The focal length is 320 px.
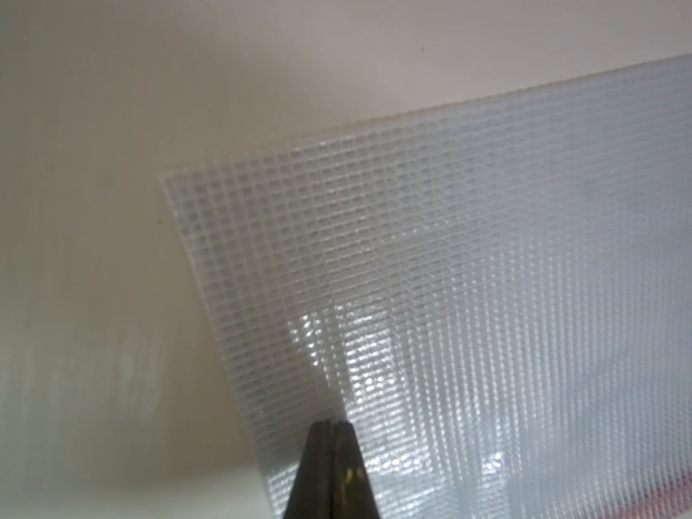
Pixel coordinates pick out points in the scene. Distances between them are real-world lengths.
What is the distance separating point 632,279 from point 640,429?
6.1 cm

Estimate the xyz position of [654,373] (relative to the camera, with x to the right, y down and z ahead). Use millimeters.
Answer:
(116, 40, 126)

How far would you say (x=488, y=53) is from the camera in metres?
0.085

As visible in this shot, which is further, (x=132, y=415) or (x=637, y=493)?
(x=637, y=493)

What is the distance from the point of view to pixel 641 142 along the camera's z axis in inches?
4.03

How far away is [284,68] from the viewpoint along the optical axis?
0.239ft

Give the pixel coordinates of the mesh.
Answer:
[519,295]

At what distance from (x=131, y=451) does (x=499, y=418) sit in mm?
113

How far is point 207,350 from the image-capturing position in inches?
3.18

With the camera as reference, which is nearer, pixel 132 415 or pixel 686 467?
pixel 132 415

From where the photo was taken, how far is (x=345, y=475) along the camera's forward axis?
0.072 m

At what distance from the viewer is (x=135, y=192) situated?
0.229 feet

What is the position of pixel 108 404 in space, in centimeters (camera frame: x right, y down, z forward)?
(-6.0, 3.4, 7.8)

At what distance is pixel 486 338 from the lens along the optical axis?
104 millimetres

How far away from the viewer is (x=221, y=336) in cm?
8.1

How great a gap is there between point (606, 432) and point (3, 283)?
191mm

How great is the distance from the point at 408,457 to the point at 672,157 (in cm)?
12.4

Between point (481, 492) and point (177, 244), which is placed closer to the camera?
point (177, 244)
